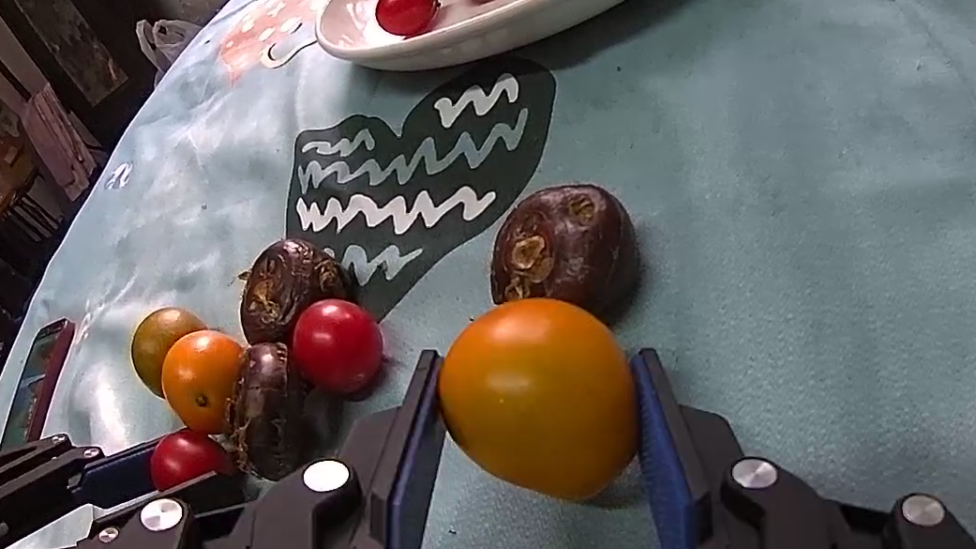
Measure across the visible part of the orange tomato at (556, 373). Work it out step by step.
True size ≈ 3.7 cm
Endpoints: (503, 480), (587, 312)
Apparent size = sqrt((587 - 503)^2 + (480 - 312)^2) = 188 px
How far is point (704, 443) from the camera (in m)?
0.088
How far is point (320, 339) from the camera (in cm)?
16.2
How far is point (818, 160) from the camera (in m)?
0.149
